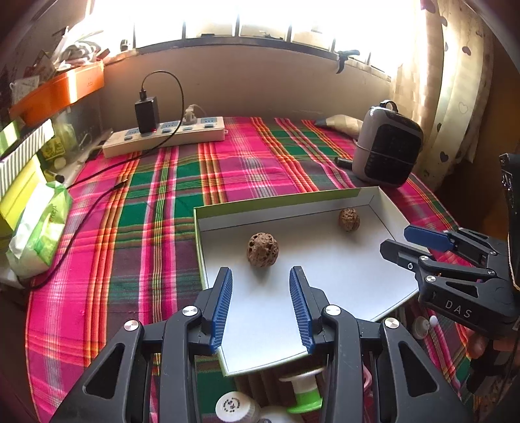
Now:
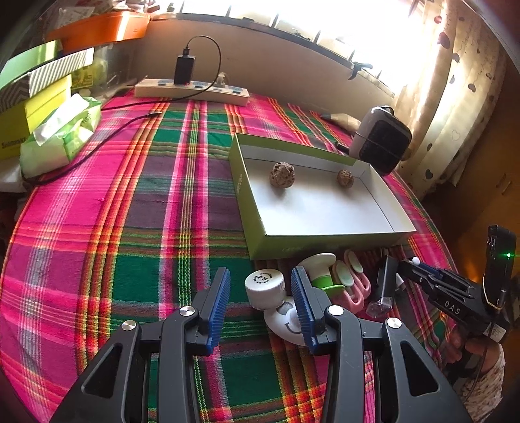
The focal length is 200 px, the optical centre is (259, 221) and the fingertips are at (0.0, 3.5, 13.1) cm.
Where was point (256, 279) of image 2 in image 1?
[226, 404]
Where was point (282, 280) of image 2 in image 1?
[251, 408]
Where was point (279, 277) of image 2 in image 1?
[246, 406]
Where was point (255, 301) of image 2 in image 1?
out of view
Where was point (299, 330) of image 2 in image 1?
out of view
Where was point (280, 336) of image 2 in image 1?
out of view
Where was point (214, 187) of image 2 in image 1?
[182, 286]
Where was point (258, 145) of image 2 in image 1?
[228, 213]
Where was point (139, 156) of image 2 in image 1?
[107, 250]
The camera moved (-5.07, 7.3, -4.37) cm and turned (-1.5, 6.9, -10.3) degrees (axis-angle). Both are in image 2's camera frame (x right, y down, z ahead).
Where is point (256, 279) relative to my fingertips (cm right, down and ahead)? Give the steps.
Same point in image 1: (226, 404)
Lens distortion: too large to triangulate
Depth by eye ≈ 13.0 cm
Right of the camera = (x - centre x) × depth / focal length = (256 - 259) × 13.0 / 200 = -0.2 cm
Down from the camera = (y - centre y) × depth / focal length = (279 - 221) × 13.0 / 200 = 3.8 cm
Offset = (right, down, depth) - fingertips = (-0.2, 3.8, 13.0) - (0.0, 3.5, 13.1) = (-0.2, 0.3, -0.1) cm
Between the fingers? yes
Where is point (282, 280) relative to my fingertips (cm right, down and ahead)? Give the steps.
Same point in image 1: (251, 408)
Lens distortion: too large to triangulate
Depth by eye ≈ 12.7 cm
Right of the camera ≈ 1.5 cm
Down from the camera ≈ 3.9 cm
Offset = (right, down, depth) - fingertips = (1.5, 3.9, 12.7) - (0.0, 3.5, 13.1) = (1.5, 0.4, -0.4) cm
Between the fingers? yes
